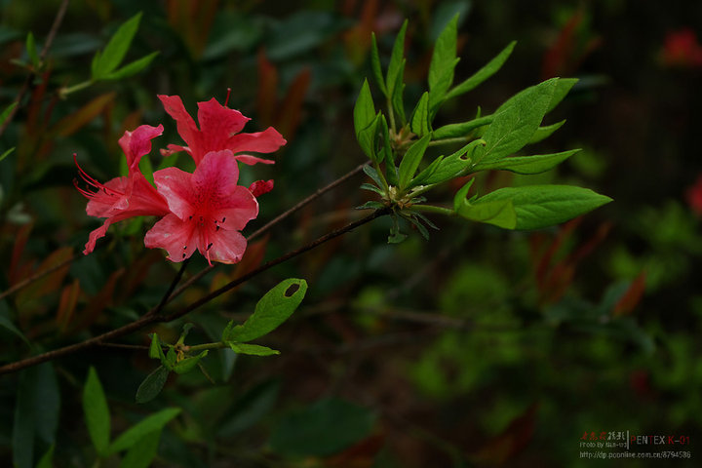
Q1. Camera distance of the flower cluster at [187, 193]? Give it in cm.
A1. 31.1 cm

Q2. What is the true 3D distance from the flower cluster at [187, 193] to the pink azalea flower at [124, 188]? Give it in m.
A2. 0.036 m

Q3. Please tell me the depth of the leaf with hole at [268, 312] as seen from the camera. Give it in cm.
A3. 30.7 cm

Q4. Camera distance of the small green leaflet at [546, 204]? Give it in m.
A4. 0.294 m

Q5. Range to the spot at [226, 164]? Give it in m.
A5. 0.309 m

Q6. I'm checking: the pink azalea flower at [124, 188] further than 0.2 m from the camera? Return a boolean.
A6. true

